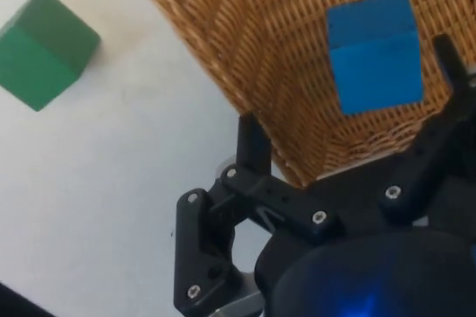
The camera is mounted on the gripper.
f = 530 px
Suppose I mirror this picture across its vertical axis. Would the blue cube located at 373,38 then appear on the left or right?
Left
If you kept only the pixel columns with index above width / 2, would the blue cube located at 373,38 still be visible?
Yes
